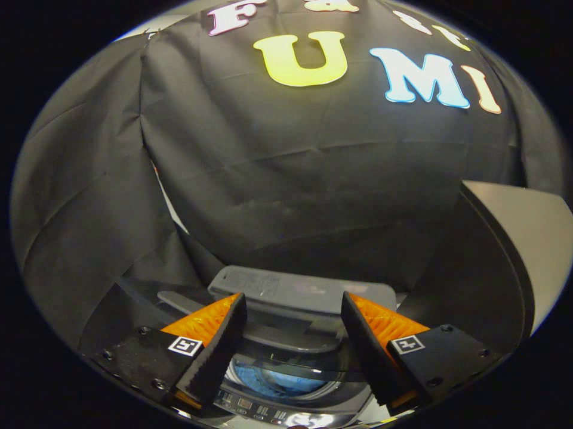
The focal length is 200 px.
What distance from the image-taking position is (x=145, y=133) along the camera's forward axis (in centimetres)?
47.5

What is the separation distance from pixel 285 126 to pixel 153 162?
459 millimetres

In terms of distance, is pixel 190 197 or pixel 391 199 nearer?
pixel 391 199

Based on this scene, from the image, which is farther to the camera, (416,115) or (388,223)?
(388,223)

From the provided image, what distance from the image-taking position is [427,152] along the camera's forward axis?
387 mm

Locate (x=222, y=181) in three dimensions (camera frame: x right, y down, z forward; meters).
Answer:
(-0.185, -0.110, 0.536)

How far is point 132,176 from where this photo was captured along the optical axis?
46.6 cm

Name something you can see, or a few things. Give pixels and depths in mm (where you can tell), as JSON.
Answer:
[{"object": "pale panel", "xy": [530, 232]}, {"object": "clothes", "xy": [277, 381]}, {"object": "black cloth wall", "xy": [298, 179], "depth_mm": 500}, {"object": "washer", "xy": [298, 292]}]

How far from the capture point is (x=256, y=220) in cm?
59.0

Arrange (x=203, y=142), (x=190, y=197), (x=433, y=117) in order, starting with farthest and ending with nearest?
1. (x=190, y=197)
2. (x=203, y=142)
3. (x=433, y=117)

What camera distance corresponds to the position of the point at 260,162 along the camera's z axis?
1.613ft

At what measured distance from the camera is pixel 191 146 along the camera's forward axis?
49.0 centimetres

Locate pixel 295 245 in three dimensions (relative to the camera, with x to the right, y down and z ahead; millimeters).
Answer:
(27, 116, 622)

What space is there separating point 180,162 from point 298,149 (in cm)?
35.7

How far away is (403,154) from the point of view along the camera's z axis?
0.41m

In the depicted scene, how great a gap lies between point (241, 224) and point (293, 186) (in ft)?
0.73

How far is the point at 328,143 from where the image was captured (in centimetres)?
43.6

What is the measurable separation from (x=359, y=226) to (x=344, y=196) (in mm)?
119
